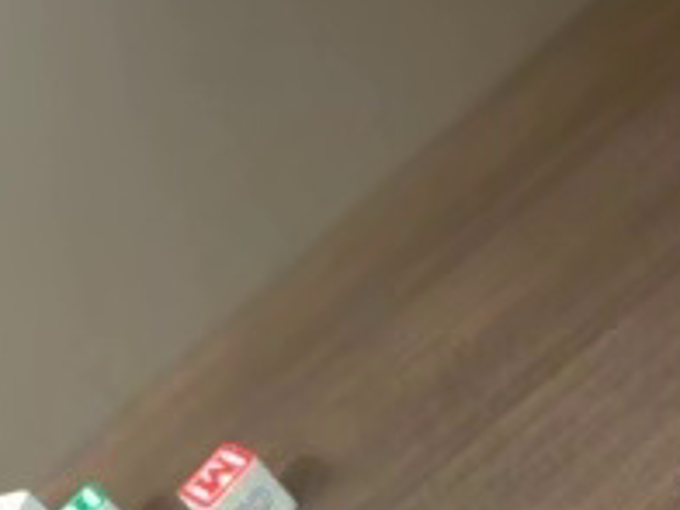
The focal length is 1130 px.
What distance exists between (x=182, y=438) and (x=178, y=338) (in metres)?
0.09

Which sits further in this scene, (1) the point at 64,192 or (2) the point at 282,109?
(2) the point at 282,109

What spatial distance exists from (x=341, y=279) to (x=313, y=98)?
0.11m

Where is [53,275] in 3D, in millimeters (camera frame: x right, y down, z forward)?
(-159, 11, 608)

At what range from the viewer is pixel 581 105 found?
1.984ft

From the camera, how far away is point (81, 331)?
0.62 metres

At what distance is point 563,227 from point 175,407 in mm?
224

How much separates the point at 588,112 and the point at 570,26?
0.402 feet

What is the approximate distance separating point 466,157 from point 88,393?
0.25 meters

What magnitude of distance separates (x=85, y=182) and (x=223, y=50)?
10.6cm

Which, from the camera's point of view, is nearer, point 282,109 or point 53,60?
point 53,60

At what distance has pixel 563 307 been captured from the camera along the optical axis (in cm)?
47.1

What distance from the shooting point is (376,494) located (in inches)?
17.31

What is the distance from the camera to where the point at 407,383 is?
0.49m

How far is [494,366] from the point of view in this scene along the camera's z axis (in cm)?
46.5

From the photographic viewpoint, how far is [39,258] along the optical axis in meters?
0.60

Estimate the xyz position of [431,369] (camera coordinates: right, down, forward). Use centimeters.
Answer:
(3.7, 4.9, 48.9)

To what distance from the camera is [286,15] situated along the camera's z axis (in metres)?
0.63

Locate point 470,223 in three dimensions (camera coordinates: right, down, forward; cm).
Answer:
(6.2, -1.5, 57.5)

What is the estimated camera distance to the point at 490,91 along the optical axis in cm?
68.9
